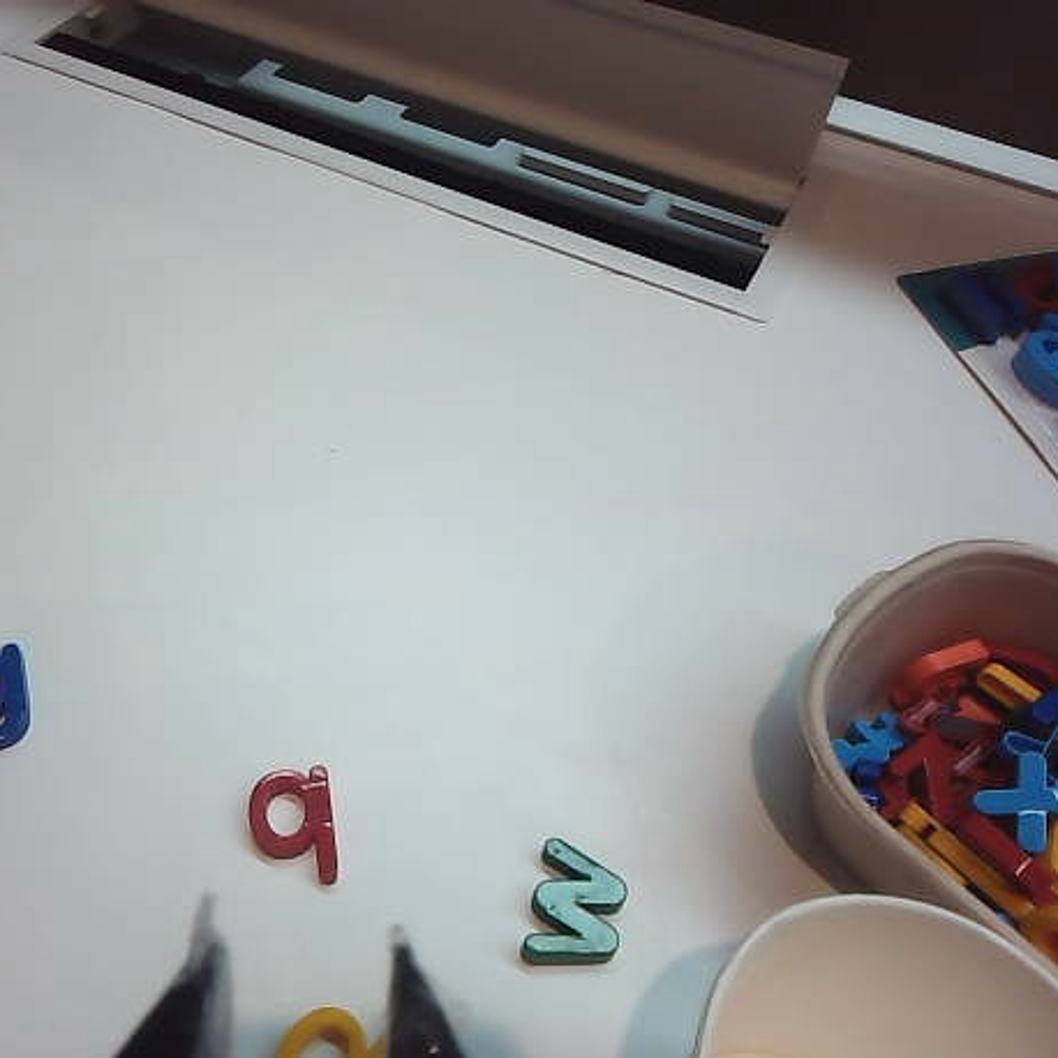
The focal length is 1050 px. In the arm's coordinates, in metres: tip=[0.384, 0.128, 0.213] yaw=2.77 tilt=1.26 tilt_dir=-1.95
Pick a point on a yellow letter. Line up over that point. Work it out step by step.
Yellow letter: pixel (331, 1056)
Spot straight below the gripper: below the image
Error right in the image ≈ 0.000 m
Error up in the image ≈ 0.040 m
Image right, in the arm's axes = (cos(yaw), sin(yaw)) = (cos(2.77), sin(2.77)) = (-0.932, 0.363)
Image up, in the arm's axes = (-sin(yaw), cos(yaw)) = (-0.363, -0.932)
Move = error right * image right + error up * image up = 0.000 * (-0.932, 0.363) + 0.040 * (-0.363, -0.932) = (-0.015, -0.037) m
New position = tip + move = (0.384, 0.128) + (-0.015, -0.037) = (0.369, 0.091) m
Length of the move = sqrt((-0.015)^2 + (-0.037)^2) = 0.040 m
Lined up already (within 0.02 m)? 0.040 >= 0.02, so no
